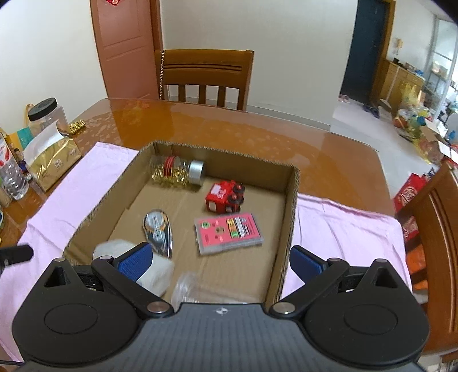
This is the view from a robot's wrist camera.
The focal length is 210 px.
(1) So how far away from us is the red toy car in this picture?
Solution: 30.5 cm.
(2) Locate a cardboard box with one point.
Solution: x=289, y=217
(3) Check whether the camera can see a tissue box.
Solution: no
